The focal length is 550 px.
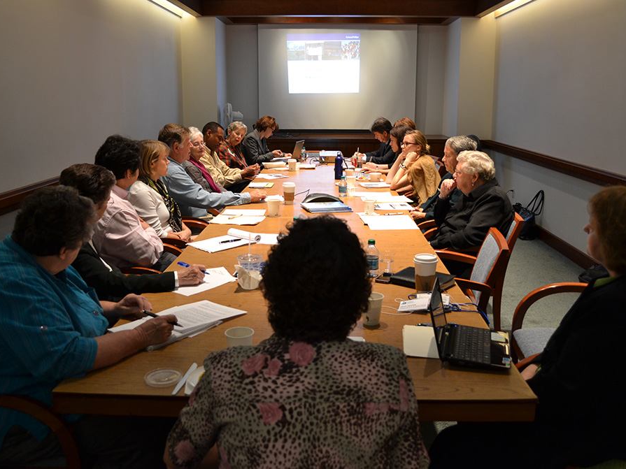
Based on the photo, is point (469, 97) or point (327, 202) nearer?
point (327, 202)

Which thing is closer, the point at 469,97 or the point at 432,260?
the point at 432,260

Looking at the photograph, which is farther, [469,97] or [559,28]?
[469,97]

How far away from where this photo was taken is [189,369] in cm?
163

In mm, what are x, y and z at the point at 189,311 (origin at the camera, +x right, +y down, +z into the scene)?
(-457, 284, 2042)

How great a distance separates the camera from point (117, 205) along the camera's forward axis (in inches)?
116

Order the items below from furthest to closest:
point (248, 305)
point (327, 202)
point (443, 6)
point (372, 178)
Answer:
1. point (443, 6)
2. point (372, 178)
3. point (327, 202)
4. point (248, 305)

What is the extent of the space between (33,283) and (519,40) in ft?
22.9

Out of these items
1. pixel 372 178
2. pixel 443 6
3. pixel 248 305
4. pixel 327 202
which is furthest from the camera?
pixel 443 6

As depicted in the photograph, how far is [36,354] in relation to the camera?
153cm

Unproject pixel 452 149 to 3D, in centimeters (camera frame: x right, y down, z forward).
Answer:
(110, -67, 435)

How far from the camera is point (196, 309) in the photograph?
6.74 ft

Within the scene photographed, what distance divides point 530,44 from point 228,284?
19.0 ft

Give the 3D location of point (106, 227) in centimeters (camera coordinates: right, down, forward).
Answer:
(-109, -4, 292)

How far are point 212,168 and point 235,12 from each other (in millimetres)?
3503

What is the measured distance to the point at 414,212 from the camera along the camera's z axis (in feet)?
13.6

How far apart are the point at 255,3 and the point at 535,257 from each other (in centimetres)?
545

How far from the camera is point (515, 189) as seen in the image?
23.4 feet

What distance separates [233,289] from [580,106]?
4.30 m

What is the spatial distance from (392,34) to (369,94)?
103 cm

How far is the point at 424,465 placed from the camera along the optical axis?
1130 mm

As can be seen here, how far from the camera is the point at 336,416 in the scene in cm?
106

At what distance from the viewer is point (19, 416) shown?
1.62 metres
